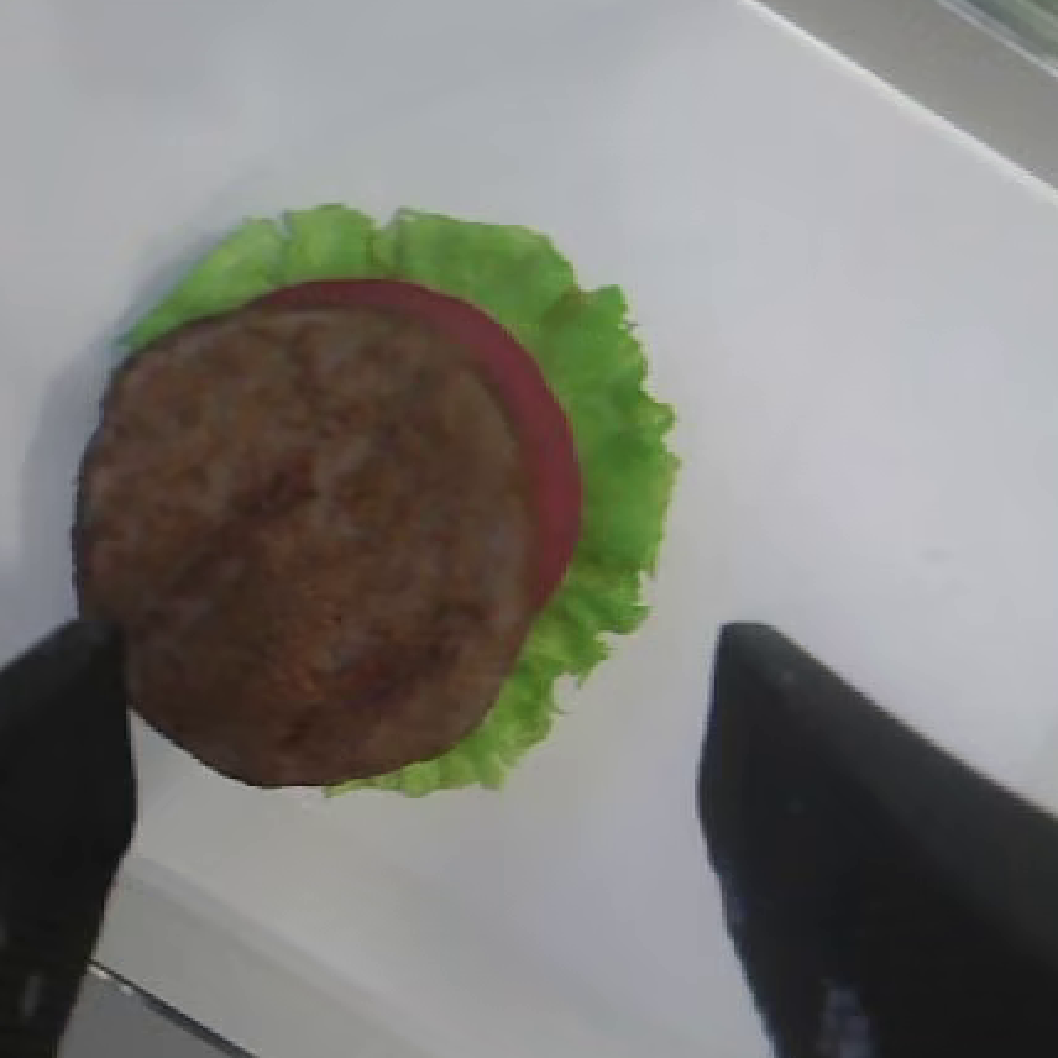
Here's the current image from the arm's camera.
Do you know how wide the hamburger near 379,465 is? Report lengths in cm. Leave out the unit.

11.3

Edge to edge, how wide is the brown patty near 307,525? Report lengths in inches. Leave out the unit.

3.4

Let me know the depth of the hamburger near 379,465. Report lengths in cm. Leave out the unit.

22.4

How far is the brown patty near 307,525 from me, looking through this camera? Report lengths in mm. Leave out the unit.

225

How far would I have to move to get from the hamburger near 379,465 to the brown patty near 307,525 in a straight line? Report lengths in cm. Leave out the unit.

1.7

